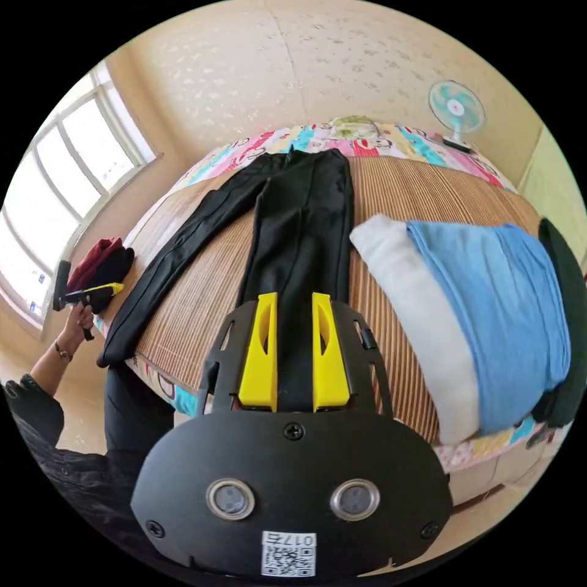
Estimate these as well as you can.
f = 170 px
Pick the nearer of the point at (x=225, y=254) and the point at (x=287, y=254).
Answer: point at (x=287, y=254)
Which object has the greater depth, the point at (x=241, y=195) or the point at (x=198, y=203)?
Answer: point at (x=198, y=203)
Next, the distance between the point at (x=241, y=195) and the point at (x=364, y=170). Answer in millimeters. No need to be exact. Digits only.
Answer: 374
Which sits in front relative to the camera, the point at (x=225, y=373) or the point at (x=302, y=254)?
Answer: point at (x=225, y=373)
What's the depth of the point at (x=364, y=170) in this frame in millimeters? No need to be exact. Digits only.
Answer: 402
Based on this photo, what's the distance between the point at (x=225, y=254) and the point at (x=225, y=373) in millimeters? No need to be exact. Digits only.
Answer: 333
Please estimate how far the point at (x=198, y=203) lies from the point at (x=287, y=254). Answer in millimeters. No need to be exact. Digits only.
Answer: 516
